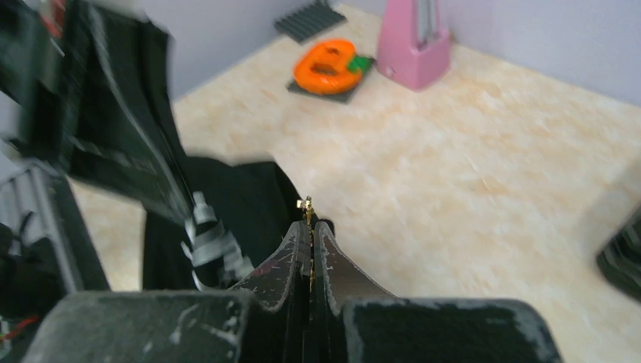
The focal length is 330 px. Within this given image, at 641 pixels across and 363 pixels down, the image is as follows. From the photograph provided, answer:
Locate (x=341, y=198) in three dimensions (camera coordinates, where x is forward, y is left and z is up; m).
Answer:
(0.455, -0.028, -0.020)

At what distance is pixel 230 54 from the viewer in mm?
763

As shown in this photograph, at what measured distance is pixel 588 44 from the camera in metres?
0.466

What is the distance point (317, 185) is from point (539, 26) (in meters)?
0.423

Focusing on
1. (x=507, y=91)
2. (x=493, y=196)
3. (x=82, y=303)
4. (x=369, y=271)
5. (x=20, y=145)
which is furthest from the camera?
(x=507, y=91)

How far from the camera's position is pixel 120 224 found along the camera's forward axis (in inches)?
19.63

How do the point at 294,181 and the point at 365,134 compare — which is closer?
the point at 294,181

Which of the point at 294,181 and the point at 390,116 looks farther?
the point at 390,116

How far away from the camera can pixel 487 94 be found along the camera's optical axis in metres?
0.526

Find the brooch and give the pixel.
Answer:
(306,205)

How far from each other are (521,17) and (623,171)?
278 millimetres

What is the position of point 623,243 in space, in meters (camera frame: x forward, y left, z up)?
(0.299, -0.280, -0.056)

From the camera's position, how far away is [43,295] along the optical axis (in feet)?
1.385

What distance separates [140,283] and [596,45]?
699 millimetres

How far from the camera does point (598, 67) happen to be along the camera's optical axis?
0.472 meters

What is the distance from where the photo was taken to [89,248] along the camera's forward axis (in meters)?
0.488

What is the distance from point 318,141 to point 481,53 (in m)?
0.348

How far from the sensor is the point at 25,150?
178 millimetres
